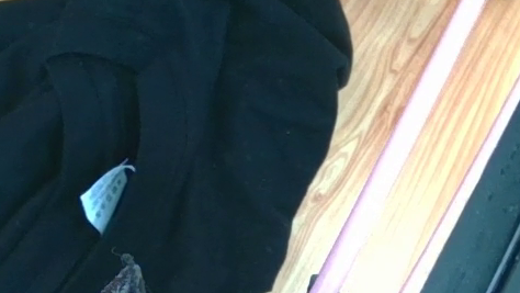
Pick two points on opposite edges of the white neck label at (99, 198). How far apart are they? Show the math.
Real size ~ 2.6 cm
Edge pixels: (89, 220), (115, 166)
Apparent size = sqrt((115 - 89)**2 + (220 - 166)**2) = 60 px
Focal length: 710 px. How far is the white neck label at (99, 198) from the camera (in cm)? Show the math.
Distance = focal length * real size / apparent size = 710 * 2.6 / 60 = 30.8 cm
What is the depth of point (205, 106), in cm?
32.9
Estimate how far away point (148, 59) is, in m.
0.331
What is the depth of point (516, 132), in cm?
42.8
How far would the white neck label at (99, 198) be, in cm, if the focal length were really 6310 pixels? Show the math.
Distance = focal length * real size / apparent size = 6310 * 2.6 / 60 = 273.4 cm
